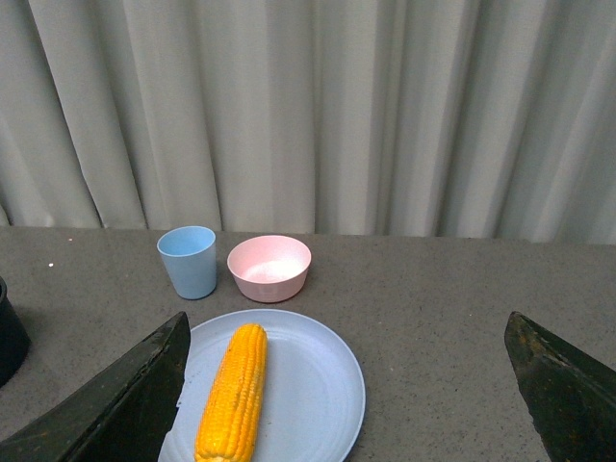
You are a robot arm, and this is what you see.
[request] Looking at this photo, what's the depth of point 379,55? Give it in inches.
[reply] approximately 21.7 in
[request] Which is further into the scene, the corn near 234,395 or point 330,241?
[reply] point 330,241
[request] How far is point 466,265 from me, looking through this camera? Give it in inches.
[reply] approximately 24.1 in
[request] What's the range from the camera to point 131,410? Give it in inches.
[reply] approximately 2.9 in
